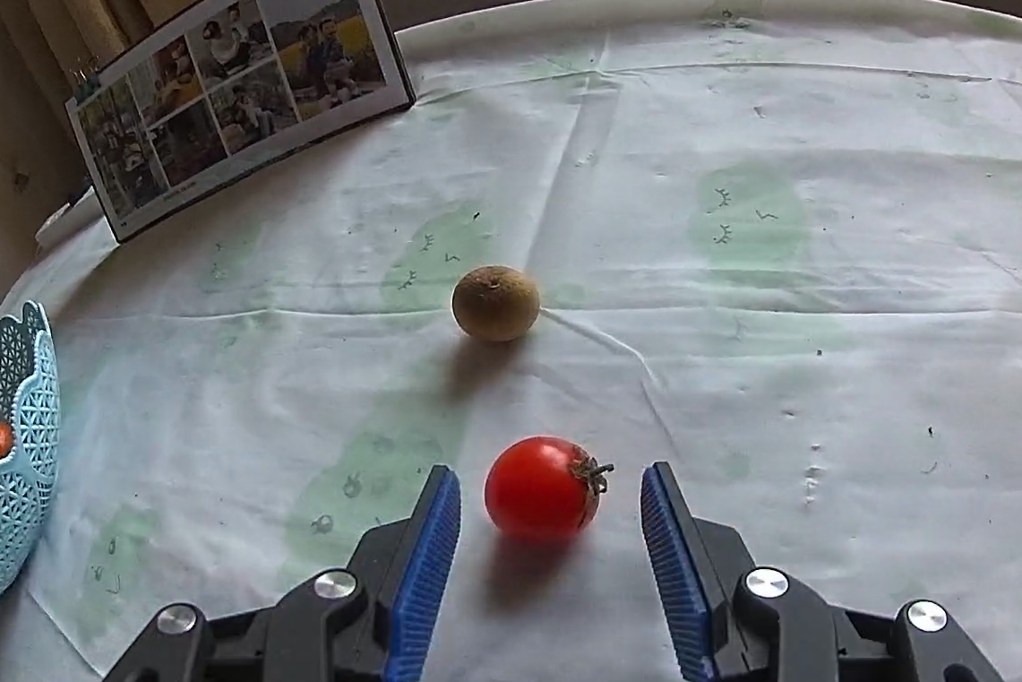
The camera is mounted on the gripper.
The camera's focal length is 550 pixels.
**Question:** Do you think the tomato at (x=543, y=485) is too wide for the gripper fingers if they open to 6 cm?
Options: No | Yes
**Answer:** No

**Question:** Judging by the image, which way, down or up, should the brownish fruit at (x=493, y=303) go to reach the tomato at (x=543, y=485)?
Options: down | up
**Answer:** down

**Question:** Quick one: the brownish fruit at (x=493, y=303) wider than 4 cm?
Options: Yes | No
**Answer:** No

